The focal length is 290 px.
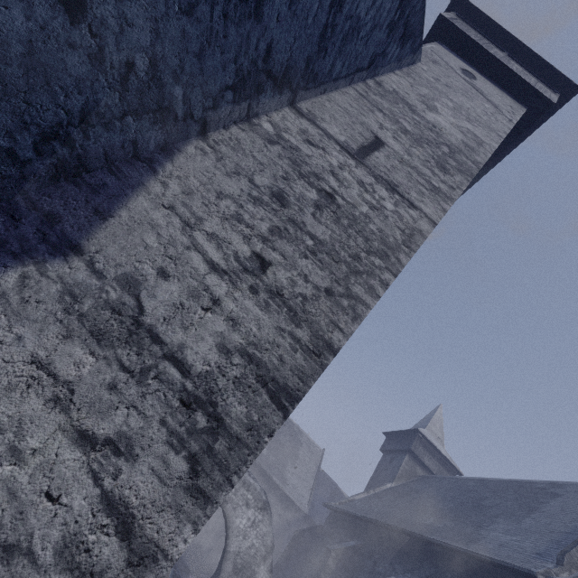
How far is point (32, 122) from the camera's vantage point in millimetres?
1866

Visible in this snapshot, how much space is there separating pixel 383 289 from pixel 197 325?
1768 mm

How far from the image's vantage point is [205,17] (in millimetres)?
2240

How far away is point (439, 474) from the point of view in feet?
68.8

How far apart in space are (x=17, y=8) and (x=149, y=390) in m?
2.15

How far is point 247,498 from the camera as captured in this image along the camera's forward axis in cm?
876

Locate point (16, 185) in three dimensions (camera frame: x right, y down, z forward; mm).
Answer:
(-1932, -734, 2051)

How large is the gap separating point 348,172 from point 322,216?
0.94m

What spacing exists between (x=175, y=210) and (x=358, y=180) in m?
2.25

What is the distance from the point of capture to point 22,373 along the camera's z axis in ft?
5.35

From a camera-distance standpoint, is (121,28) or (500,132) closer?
(121,28)

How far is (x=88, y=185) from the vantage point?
7.69 feet

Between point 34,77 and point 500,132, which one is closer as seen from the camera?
point 34,77

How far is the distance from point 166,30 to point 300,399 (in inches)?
111

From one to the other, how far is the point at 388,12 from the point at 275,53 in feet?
7.84

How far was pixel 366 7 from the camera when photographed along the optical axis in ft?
12.0

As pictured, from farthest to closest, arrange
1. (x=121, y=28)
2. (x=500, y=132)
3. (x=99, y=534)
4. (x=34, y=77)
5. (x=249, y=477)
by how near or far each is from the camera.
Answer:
(x=249, y=477), (x=500, y=132), (x=121, y=28), (x=34, y=77), (x=99, y=534)

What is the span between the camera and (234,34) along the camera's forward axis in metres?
2.53

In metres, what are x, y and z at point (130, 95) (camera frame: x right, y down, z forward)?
(-1.22, -1.49, 2.22)

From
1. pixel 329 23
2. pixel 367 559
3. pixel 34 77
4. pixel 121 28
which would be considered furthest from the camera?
pixel 367 559

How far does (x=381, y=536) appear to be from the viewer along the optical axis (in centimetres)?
1359

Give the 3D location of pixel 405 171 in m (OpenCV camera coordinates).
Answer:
(1.64, -1.65, 4.05)
